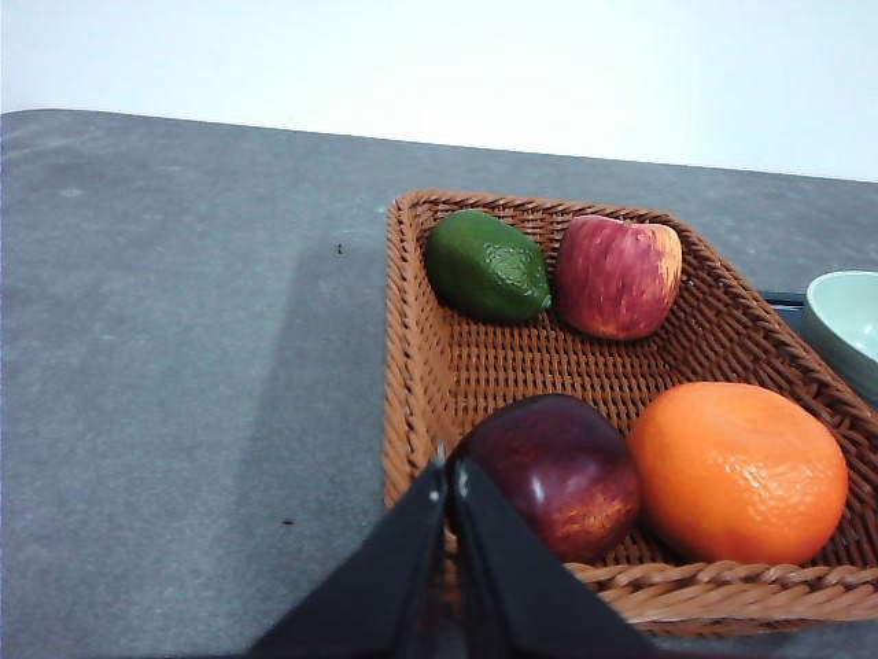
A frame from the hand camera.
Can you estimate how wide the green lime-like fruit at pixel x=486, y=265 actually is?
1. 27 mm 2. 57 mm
2.
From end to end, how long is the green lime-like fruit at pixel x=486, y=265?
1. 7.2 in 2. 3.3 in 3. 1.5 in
2.
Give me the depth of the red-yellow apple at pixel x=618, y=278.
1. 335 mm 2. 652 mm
1.
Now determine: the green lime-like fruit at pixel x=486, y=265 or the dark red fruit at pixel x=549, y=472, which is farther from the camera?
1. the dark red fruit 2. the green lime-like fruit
2.
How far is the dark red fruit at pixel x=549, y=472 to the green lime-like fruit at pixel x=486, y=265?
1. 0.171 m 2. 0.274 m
1.
